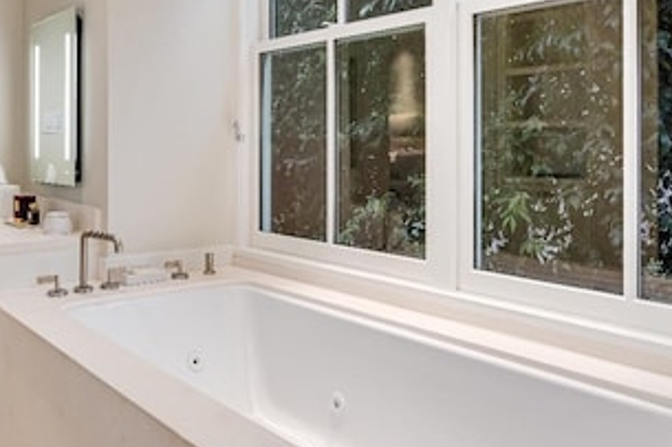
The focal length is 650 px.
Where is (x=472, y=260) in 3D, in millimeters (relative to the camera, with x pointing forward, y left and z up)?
(2063, -387, -98)

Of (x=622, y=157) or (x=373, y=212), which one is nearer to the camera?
(x=622, y=157)

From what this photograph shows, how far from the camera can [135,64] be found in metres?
2.41

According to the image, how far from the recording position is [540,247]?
194 cm

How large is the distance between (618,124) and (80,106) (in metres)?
1.91

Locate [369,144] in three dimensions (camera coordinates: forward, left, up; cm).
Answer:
(236, -11, 29)

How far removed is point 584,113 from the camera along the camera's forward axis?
1805mm

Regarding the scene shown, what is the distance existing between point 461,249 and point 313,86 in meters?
0.87

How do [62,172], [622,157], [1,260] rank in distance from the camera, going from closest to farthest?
[622,157] < [1,260] < [62,172]

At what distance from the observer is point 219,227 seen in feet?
9.15

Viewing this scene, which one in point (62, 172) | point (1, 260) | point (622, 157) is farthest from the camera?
point (62, 172)

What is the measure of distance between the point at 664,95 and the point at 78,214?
6.66 feet

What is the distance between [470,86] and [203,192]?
1.22 m

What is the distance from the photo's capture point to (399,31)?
2177 mm

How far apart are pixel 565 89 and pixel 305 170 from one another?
106cm

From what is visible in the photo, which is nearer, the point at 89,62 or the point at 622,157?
the point at 622,157

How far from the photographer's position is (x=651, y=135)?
5.58ft

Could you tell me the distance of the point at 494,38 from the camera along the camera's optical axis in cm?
195

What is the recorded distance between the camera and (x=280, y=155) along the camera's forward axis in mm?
2676

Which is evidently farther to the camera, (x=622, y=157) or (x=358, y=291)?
(x=358, y=291)

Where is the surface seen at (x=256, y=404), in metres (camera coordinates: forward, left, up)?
(2.40, 0.29, -0.62)

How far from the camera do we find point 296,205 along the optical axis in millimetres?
2641

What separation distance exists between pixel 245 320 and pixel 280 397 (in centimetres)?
30
